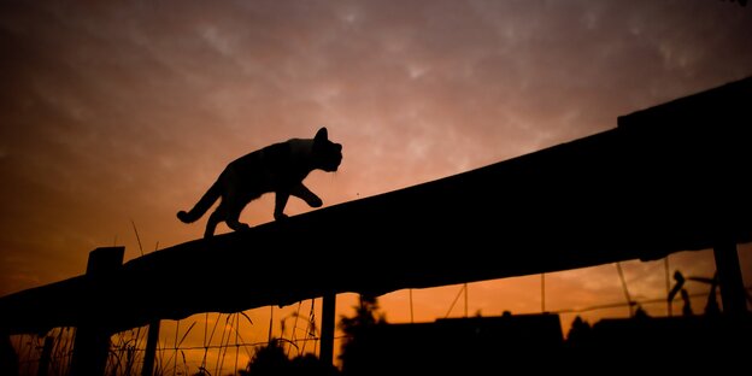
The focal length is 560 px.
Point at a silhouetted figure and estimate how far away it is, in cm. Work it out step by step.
Location: (266, 180)
Edge pixels: (182, 221), (339, 144)
Size in pixels = sqrt((339 - 182)**2 + (221 - 144)**2) = 175 px
Real size ~ 54.0 cm
Distance = focal length * real size / size in pixels = 560 * 54.0 / 175 = 172.8 cm
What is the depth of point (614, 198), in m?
0.657
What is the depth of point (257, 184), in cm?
174.8
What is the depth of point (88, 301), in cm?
118.3
